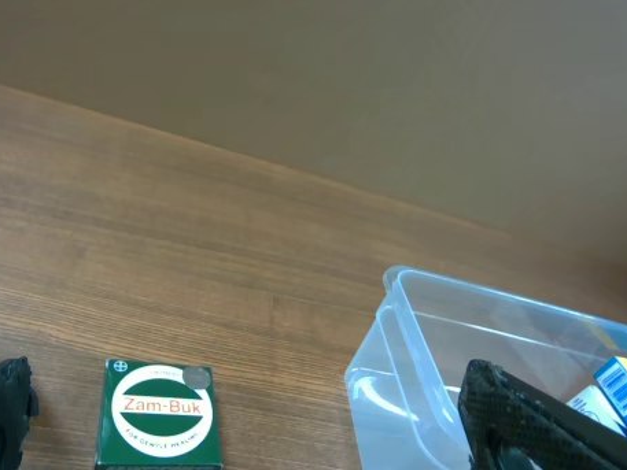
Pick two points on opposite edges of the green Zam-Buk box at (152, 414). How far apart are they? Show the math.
Physical span ≈ 6.3 cm
Endpoints: (100, 414), (217, 414)
Span in the image = 217 - 100 = 117 px
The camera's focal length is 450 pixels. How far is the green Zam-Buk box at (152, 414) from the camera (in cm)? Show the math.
Depth = focal length × physical span / span in the image = 450 × 6.3 / 117 = 24.2 cm
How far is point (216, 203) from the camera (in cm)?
49.2
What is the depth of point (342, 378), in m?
0.338
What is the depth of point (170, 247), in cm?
40.4
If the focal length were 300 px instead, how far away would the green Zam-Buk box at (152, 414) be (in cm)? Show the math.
Depth = focal length × physical span / span in the image = 300 × 6.3 / 117 = 16.2 cm
